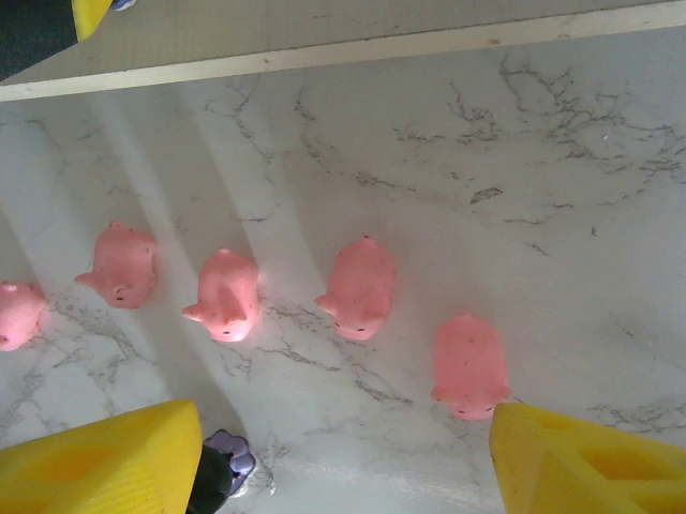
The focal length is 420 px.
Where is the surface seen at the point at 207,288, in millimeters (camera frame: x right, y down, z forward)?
(-67, 14, 208)

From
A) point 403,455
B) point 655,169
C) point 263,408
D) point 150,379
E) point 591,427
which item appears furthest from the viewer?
point 150,379

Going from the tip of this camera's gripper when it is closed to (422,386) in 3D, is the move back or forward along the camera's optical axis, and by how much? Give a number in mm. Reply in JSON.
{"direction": "forward", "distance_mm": 112}

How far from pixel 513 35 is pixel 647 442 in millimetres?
126

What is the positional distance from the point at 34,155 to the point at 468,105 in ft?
0.887

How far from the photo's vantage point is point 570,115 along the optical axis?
7.30 inches

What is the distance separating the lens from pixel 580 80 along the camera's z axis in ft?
0.605

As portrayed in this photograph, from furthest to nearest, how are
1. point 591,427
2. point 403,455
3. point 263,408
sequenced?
point 263,408, point 403,455, point 591,427

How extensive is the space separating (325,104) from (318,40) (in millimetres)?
67

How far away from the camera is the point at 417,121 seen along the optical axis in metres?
0.204

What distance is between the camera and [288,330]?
0.224m

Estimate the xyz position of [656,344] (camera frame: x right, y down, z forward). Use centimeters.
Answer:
(13.3, 3.6, 17.8)

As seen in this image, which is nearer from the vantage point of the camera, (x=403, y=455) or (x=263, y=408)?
(x=403, y=455)

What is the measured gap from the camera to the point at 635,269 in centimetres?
17.9

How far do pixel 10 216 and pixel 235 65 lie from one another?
217mm

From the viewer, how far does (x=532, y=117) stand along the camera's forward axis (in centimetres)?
19.0

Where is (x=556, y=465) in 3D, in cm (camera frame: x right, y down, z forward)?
(3.4, 3.2, 6.6)

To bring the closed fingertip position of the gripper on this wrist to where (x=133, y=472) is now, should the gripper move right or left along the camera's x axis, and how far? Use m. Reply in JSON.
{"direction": "left", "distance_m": 0.034}

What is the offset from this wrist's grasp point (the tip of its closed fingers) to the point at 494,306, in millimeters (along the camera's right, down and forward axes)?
(70, -15, 102)

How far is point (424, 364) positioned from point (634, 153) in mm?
131

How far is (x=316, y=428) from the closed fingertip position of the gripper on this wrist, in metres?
0.138

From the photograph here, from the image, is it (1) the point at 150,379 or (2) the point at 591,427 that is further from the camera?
(1) the point at 150,379

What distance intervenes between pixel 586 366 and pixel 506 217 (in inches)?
2.94

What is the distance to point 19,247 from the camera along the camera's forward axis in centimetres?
27.7

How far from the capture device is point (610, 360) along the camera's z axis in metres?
0.182

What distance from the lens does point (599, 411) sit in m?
0.184
